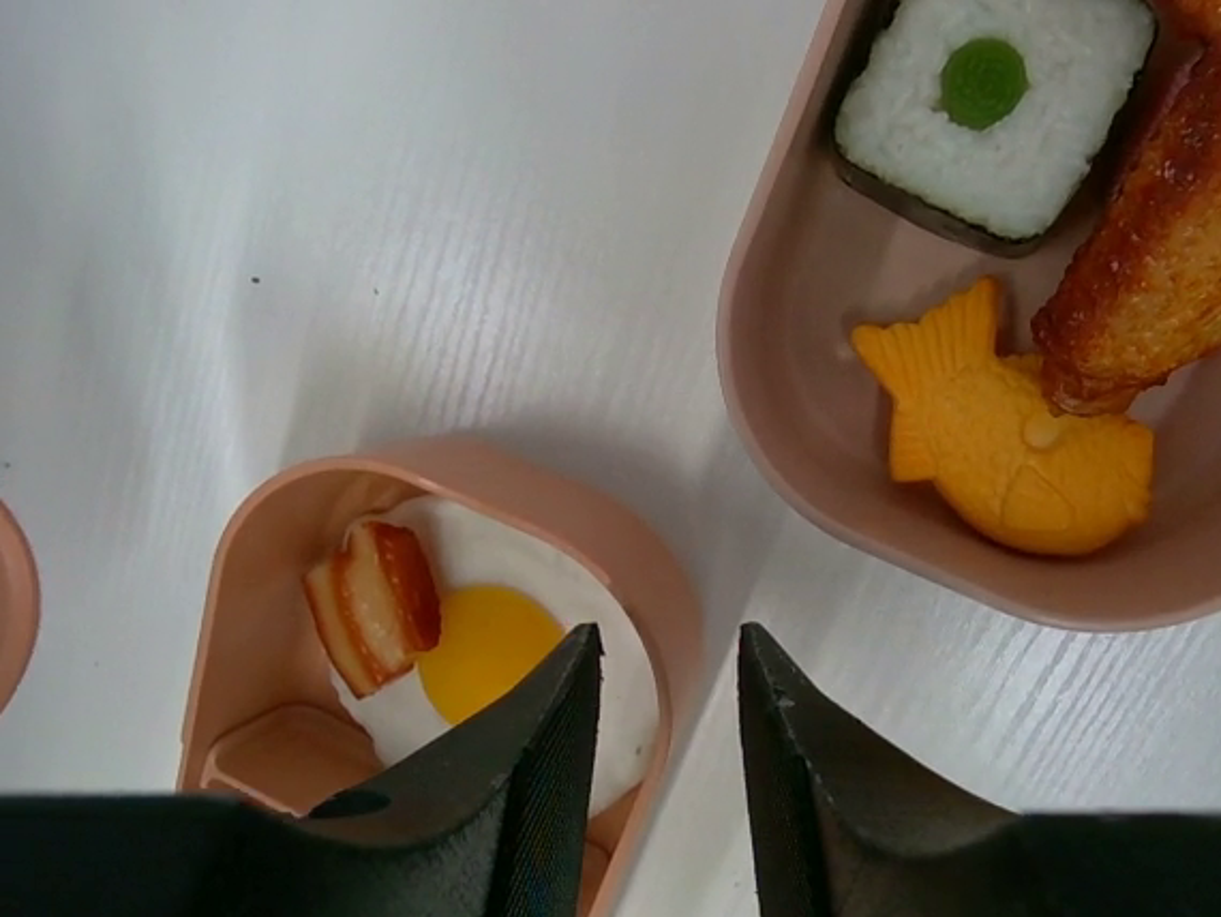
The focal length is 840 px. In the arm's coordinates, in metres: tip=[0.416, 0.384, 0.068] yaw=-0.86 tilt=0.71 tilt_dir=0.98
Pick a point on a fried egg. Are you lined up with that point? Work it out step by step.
Fried egg: pixel (510, 594)
Spot straight below the gripper: (688, 602)
Error right in the image ≈ -0.044 m
Error up in the image ≈ -0.005 m
Image right, in the arm's axes = (cos(yaw), sin(yaw)) = (cos(-0.86), sin(-0.86)) = (0.652, -0.758)
Image up, in the arm's axes = (-sin(yaw), cos(yaw)) = (0.758, 0.652)
Move = error right · image right + error up · image up = -0.044 · (0.652, -0.758) + (-0.005) · (0.758, 0.652) = (-0.032, 0.030) m
New position = tip + move = (0.416, 0.384) + (-0.032, 0.030) = (0.384, 0.414) m
Distance to move = √((-0.032)² + 0.030²) = 0.044 m
Lined up (within 0.02 m)? 0.044 ≥ 0.02, so no
